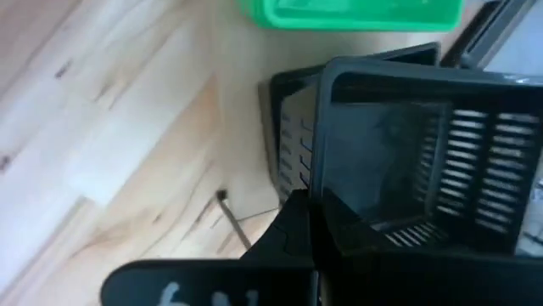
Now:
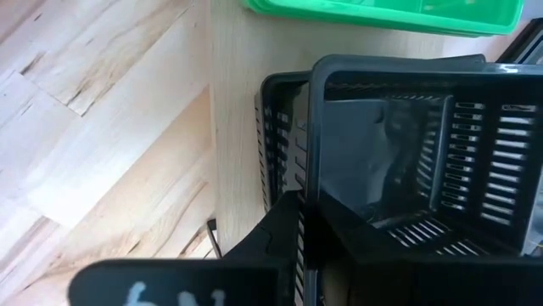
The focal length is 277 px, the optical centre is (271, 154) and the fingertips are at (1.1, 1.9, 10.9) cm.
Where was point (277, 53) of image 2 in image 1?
[273, 55]
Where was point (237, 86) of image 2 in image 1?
[243, 83]
